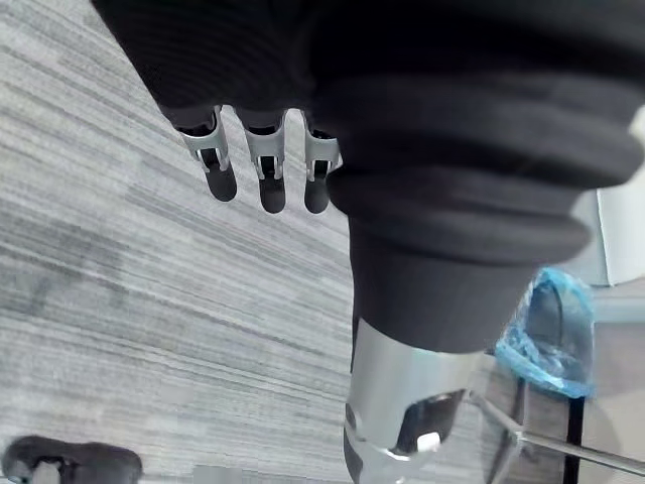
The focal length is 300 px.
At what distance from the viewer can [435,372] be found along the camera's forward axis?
7.1 cm

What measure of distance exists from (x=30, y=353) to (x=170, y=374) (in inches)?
7.14

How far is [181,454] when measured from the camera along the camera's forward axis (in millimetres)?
494

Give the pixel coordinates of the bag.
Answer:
(548, 333)

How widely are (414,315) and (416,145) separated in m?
0.03

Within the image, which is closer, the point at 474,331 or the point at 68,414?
the point at 474,331

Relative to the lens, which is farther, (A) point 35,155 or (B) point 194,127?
(A) point 35,155

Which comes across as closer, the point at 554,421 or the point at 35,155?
the point at 35,155

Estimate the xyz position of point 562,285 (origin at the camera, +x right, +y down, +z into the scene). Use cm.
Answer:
(58.0, 8.8, 76.1)

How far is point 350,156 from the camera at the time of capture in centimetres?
6.3

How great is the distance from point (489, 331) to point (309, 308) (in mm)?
588

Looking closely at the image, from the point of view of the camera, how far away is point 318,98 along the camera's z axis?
0.203 feet

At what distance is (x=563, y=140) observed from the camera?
0.174ft

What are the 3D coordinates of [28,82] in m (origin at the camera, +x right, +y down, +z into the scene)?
(-0.433, -0.241, 0.429)

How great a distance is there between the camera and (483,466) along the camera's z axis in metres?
0.94

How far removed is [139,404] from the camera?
1.538 ft

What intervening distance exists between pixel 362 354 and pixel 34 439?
0.57 meters

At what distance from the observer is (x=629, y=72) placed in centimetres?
4.7
